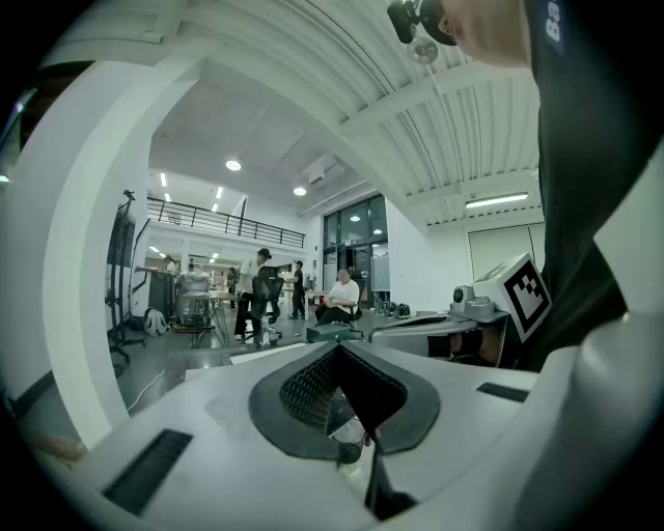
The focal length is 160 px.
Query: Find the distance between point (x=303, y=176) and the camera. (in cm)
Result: 614.8 centimeters
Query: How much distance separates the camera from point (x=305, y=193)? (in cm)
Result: 702.9 centimeters
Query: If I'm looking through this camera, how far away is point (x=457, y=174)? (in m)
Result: 1.872 meters
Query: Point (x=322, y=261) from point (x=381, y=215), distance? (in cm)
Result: 342.5 centimeters
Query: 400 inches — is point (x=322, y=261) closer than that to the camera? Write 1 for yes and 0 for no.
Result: 1
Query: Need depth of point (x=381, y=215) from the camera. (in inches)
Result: 226.6 inches
